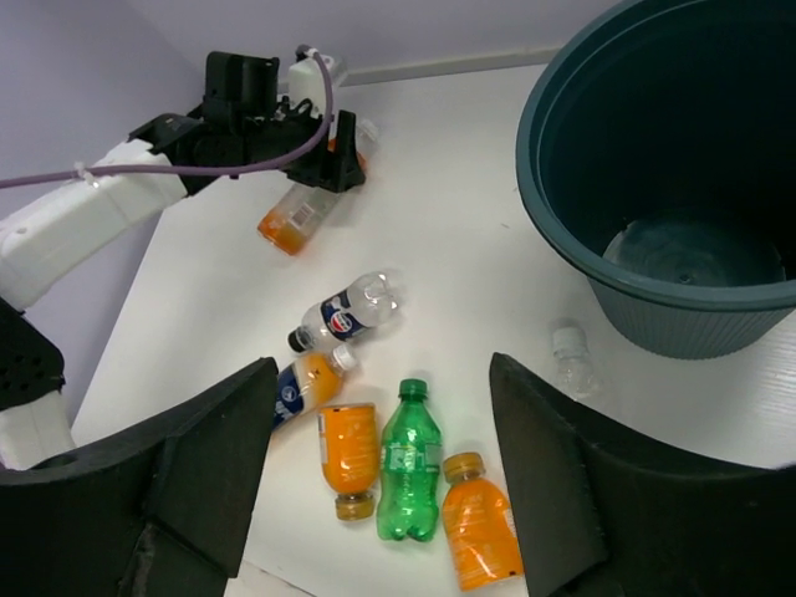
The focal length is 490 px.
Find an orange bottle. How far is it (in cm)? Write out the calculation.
Pixel: (346, 428)
Edge pixels: (345, 405), (357, 519)
Size in the image = √((357 − 345)² + (519 − 405)²) = 115 px
Physical size ≈ 11.8 cm
Distance from the camera = focal length × physical size / size in the image = 490 × 11.8 / 115 = 50.3 cm
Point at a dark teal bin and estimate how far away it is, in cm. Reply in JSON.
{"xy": [656, 139], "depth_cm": 41.1}
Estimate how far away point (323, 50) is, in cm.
78.9
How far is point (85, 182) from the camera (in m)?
0.42
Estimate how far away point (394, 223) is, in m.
0.66
